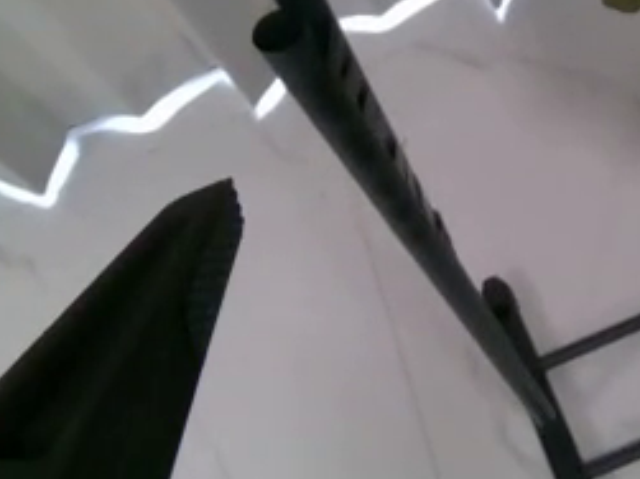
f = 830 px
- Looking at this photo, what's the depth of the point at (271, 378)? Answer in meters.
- I'd estimate 1.150 m.
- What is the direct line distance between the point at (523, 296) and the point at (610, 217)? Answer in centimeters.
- About 15.9 cm, straight-line.
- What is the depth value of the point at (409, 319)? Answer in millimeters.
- Close to 1110 mm.
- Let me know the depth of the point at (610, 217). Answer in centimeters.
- It's roughly 105.6 cm from the lens.
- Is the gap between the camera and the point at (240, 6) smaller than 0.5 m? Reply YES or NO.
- NO
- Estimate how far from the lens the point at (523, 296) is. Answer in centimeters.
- Looks like 105.8 cm.
